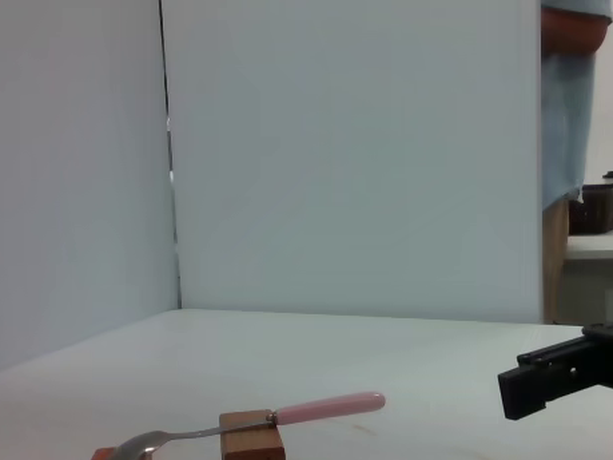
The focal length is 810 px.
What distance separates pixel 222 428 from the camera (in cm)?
42.4

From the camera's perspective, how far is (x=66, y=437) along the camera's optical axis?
0.52m

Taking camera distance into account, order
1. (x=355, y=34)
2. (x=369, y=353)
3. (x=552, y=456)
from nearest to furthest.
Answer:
(x=552, y=456) < (x=369, y=353) < (x=355, y=34)

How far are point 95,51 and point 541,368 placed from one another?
1.981 feet

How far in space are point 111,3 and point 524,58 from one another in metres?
0.40

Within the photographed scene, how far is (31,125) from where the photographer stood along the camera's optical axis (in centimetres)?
72.1

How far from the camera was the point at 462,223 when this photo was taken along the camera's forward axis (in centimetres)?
78.2

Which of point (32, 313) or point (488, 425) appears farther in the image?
point (32, 313)

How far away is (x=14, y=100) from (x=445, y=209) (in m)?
0.40

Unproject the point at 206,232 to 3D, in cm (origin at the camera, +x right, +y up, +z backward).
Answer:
(-11.3, -0.2, -91.4)

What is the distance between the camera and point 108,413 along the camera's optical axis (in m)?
0.56

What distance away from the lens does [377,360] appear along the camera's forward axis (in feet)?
2.17

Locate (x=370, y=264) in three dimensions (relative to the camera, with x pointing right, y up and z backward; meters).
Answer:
(0.066, -0.035, -0.830)

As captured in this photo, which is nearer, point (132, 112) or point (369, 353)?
point (369, 353)

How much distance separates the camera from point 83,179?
30.94 inches

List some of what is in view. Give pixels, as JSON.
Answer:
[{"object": "person", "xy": [572, 70]}]

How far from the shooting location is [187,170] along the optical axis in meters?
0.91

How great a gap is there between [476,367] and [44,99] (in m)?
0.44
